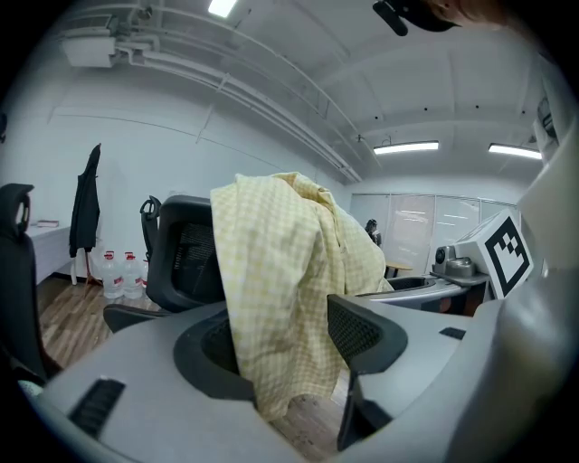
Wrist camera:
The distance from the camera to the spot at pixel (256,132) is 1.9 metres.
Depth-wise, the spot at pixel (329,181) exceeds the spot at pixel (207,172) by 1.7 metres.
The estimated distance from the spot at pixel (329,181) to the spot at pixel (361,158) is 1.2 metres.
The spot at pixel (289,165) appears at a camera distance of 2.4 metres.
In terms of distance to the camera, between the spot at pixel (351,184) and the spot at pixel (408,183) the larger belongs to the spot at pixel (351,184).
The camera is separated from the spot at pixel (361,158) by 3.3 metres.
